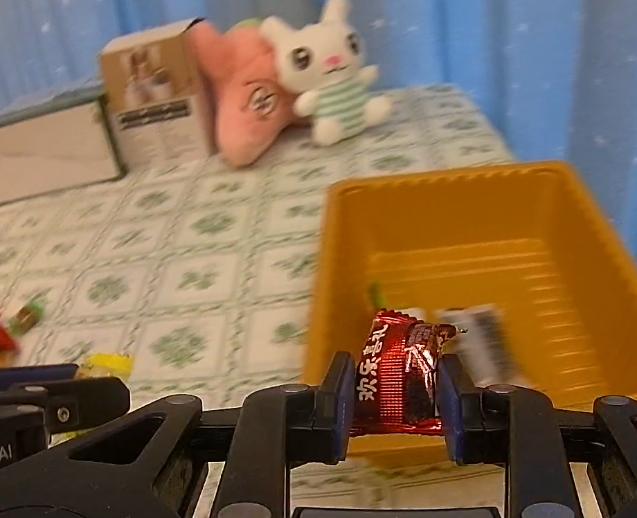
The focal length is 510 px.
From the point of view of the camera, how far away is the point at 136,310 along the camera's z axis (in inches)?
18.36

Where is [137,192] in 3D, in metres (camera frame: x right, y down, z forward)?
(-0.247, -0.087, 0.672)

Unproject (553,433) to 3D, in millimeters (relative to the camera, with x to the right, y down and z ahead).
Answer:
(37, 29, 74)

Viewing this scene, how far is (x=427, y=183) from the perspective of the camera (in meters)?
0.439

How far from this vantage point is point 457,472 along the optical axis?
0.925ft

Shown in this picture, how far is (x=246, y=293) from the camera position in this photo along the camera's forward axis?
0.458m

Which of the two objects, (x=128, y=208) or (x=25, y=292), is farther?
(x=128, y=208)

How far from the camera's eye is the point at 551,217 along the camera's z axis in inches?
16.65

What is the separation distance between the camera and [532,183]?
0.426 m

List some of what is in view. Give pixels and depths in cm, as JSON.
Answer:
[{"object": "orange tray", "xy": [605, 248], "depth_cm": 32.3}, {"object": "red foil candy", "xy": [401, 373], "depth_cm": 13.9}]

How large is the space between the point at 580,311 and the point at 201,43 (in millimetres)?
568

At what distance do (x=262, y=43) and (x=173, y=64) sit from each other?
124 millimetres

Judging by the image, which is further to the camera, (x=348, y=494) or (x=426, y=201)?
(x=426, y=201)

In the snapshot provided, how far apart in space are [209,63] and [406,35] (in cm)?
33.4

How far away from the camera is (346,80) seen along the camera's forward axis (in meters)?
0.644

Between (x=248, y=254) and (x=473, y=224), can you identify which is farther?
(x=248, y=254)

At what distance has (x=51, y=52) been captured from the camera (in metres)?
1.002

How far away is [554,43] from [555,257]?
563 millimetres
